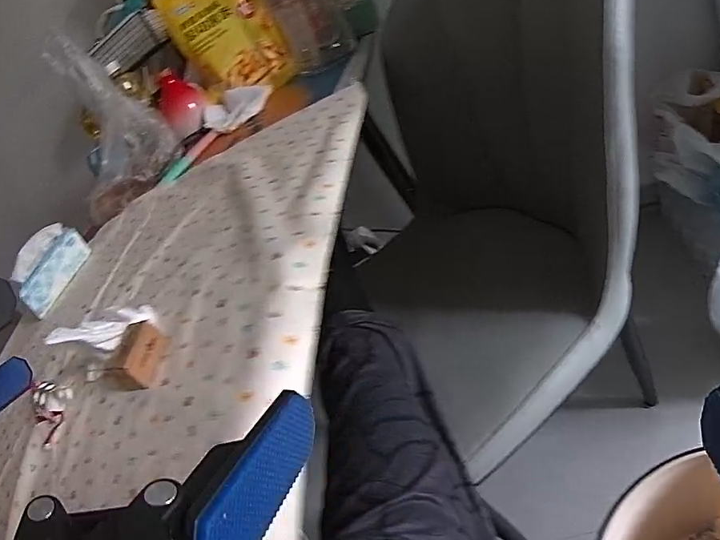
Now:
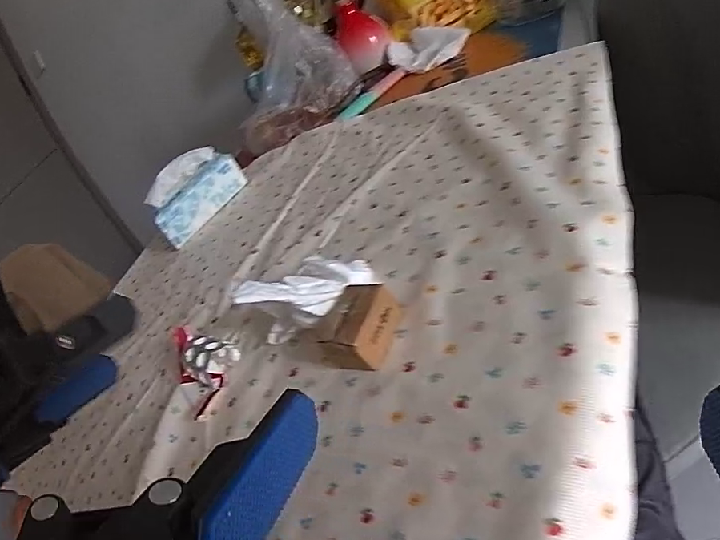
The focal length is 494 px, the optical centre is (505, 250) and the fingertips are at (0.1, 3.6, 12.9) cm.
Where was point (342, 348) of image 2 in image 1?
[121, 373]
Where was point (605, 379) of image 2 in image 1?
[277, 373]
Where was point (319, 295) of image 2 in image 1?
[108, 334]
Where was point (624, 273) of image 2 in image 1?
[313, 288]
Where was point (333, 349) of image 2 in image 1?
[118, 375]
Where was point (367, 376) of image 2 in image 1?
[142, 393]
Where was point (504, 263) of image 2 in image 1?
[232, 292]
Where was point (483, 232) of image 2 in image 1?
[226, 270]
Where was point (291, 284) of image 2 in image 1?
[87, 327]
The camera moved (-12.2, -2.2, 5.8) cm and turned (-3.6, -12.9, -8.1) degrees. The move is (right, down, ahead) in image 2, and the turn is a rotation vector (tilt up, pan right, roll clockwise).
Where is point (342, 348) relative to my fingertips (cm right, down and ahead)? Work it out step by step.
Same point in image 1: (121, 373)
Lens distortion: too large to triangulate
Estimated depth ≈ 25.8 cm
Right of the camera ≈ -9.0 cm
Down from the camera ≈ 5.5 cm
From the fingertips = (right, down, depth) − fingertips = (-9.0, 5.5, 25.8) − (0.1, 3.6, 12.9) = (-9.1, 1.9, 12.9) cm
Would closing now pinch that exact spot? no
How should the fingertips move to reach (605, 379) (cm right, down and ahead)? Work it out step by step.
Same point in image 1: (277, 373)
Lens distortion: too large to triangulate
Estimated depth ≈ 22.0 cm
Right of the camera ≈ 4.6 cm
Down from the camera ≈ 6.0 cm
From the fingertips = (right, down, depth) − fingertips = (4.6, 6.0, 22.0) − (0.1, 3.6, 12.9) = (4.5, 2.4, 9.1) cm
Would closing now pinch that exact spot? no
